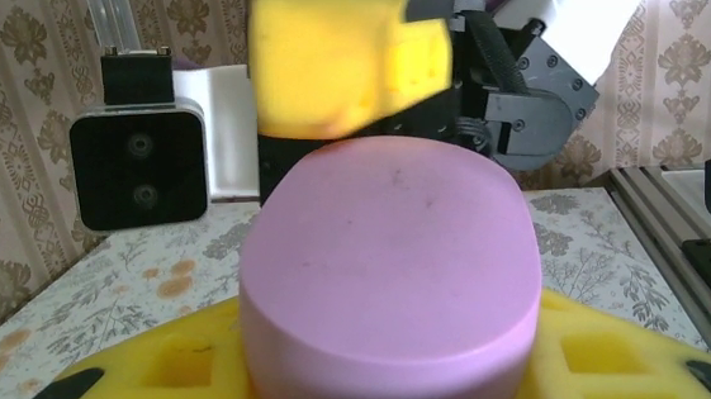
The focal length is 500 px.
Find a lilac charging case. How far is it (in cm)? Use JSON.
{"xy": [392, 280], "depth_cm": 5.9}
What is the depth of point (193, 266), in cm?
61.1
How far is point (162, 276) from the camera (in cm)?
59.7
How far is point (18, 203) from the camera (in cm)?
58.9
